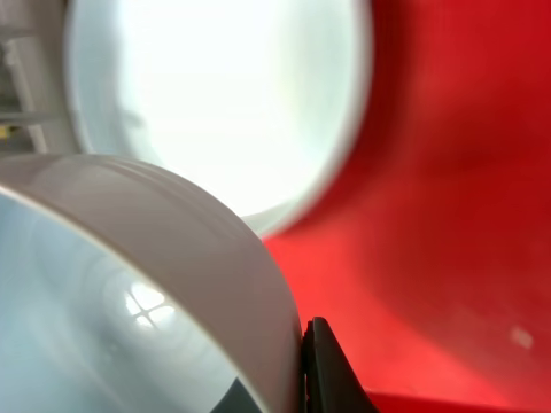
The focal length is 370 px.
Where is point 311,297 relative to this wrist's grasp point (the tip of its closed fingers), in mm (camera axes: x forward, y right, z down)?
(111, 15, 17)

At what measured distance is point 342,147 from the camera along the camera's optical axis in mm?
178

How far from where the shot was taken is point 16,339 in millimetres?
116

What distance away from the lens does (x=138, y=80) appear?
243 mm

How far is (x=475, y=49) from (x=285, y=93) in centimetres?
8.9

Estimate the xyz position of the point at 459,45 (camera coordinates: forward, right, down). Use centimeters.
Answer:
(13.9, 7.1, -6.2)

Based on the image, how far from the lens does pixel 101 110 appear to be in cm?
24.8

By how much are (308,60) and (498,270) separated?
0.126 metres

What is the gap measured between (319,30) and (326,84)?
0.025m

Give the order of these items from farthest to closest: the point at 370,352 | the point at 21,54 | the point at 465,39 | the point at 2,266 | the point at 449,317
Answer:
the point at 21,54, the point at 370,352, the point at 449,317, the point at 465,39, the point at 2,266

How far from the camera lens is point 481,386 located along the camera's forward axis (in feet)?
0.518

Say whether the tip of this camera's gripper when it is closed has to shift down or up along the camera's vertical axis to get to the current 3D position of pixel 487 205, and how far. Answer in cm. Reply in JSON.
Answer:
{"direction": "up", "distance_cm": 3.4}

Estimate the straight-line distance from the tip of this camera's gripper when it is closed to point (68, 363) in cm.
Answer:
7.7

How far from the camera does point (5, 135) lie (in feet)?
0.743

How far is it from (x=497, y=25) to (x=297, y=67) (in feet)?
0.286

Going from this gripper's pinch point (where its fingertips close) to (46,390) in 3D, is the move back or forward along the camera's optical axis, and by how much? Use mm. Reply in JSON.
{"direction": "forward", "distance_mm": 23}

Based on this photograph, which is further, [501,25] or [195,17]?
[195,17]

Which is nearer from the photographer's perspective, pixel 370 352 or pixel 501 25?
pixel 501 25

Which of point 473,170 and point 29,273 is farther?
point 473,170

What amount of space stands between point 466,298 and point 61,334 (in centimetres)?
15.4

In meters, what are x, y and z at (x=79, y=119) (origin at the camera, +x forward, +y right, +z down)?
(0.248, -0.126, -0.056)

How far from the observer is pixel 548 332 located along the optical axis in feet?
0.454

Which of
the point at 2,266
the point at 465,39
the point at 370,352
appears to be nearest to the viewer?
the point at 2,266

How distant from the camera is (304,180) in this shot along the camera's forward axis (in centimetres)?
19.2

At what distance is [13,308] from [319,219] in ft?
0.426

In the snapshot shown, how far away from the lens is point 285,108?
0.191 metres

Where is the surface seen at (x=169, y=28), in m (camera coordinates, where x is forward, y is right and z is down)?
(0.228, -0.063, -0.107)
